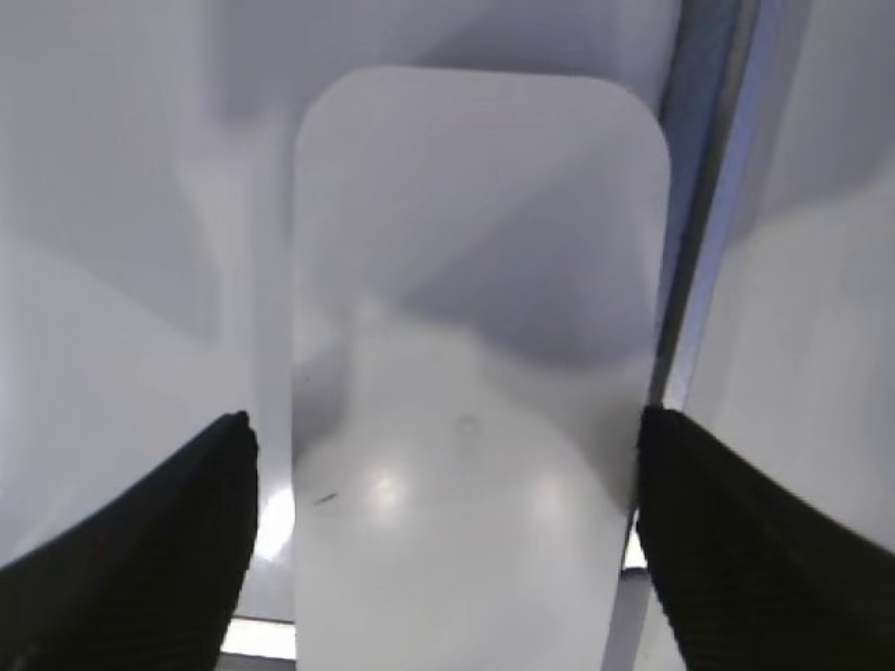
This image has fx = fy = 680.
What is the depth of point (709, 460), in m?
0.097
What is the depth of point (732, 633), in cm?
8.5
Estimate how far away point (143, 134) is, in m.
0.144
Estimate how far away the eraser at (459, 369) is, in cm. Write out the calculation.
Physical span ≈ 6.2 cm
Opposite edges: (292, 368), (649, 372)
Span in the image = √((649 − 292)² + (372 − 368)²) = 357 px
Depth = focal length × physical span ÷ span in the image = 680 × 6.2 ÷ 357 = 11.8 cm
